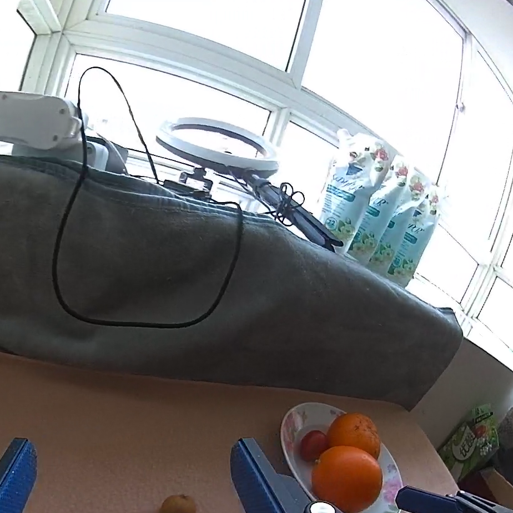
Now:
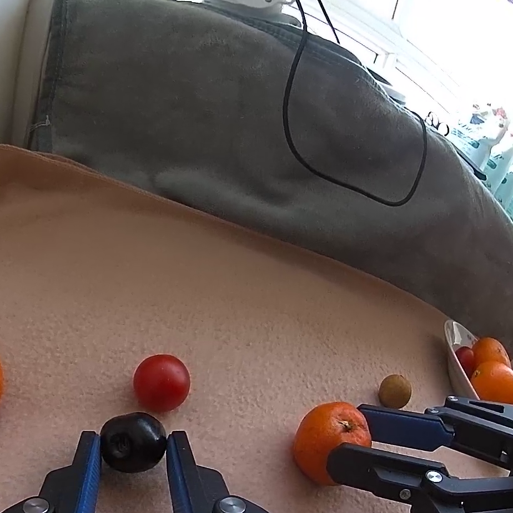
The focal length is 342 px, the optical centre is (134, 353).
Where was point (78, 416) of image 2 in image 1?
out of view
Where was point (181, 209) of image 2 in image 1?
[0, 356]
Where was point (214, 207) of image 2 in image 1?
[27, 351]
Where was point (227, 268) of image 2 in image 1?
[28, 411]
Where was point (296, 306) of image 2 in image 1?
[87, 438]
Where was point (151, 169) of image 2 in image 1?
out of view
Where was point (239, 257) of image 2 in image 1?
[43, 397]
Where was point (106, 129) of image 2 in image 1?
out of view
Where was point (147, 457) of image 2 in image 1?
out of view
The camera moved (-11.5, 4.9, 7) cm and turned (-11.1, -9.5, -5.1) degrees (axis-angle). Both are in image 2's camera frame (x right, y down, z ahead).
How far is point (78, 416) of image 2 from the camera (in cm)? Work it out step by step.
Match in image 1: out of view, so can't triangulate
Estimated depth ≈ 14.0 cm
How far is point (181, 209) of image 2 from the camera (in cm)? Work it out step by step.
Match in image 1: (0, 356)
Lens distortion: too large to triangulate
Estimated depth ≈ 26.5 cm
